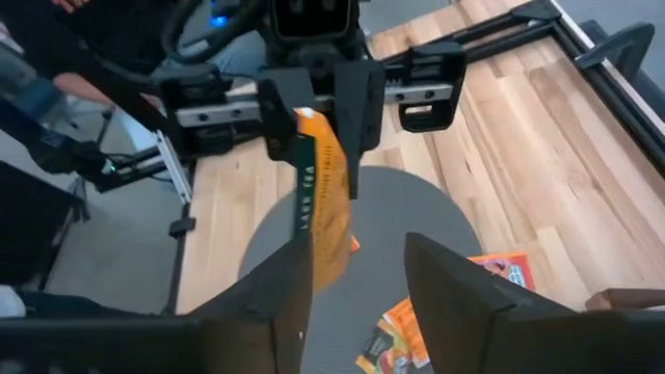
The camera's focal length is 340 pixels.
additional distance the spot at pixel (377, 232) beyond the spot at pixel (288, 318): 17.2 inches
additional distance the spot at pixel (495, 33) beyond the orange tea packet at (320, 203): 18.9 inches
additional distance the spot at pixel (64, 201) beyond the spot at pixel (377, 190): 66.4 inches
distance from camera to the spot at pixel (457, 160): 20.4 inches
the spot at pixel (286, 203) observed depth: 23.4 inches
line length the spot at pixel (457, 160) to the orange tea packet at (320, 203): 17.3 inches
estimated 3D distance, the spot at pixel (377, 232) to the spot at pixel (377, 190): 2.8 inches
